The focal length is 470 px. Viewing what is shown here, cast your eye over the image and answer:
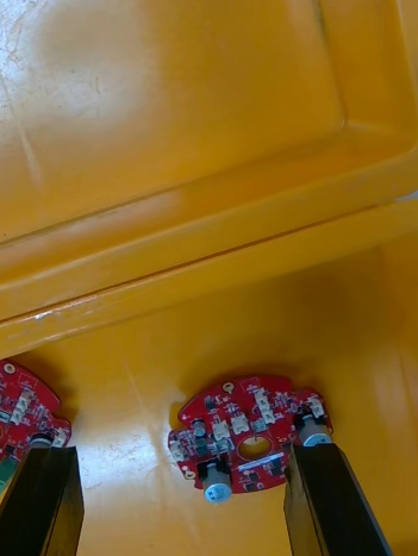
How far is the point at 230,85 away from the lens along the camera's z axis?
0.216 metres

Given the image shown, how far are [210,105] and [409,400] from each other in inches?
7.96

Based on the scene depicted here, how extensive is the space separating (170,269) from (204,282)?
0.014 m

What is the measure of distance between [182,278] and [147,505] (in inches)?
7.42

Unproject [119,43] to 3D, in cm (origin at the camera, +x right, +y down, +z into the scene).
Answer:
(-4.1, -10.9, 20.7)

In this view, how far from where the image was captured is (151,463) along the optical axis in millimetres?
290

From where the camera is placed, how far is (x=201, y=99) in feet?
0.714

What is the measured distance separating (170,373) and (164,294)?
0.326 ft

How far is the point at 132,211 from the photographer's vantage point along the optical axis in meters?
0.216

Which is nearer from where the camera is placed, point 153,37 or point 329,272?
point 153,37

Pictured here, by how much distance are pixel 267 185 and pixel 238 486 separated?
0.196 metres

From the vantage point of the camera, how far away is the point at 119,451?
28.6 centimetres

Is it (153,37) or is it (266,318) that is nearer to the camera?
(153,37)

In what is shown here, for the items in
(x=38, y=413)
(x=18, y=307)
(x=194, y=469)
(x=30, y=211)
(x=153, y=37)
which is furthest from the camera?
(x=194, y=469)

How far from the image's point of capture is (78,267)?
17.8 cm

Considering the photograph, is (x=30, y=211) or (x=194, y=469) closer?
(x=30, y=211)

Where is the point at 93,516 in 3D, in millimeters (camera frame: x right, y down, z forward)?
(-73, 149, 302)

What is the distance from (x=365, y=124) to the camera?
8.07 inches

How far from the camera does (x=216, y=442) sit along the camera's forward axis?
10.73 inches

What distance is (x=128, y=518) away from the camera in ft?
0.998

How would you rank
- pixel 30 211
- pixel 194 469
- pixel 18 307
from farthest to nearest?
pixel 194 469 > pixel 30 211 > pixel 18 307

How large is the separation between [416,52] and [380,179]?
0.044 metres

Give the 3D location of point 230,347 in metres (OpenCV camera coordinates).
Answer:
(0.012, 0.038, 0.265)
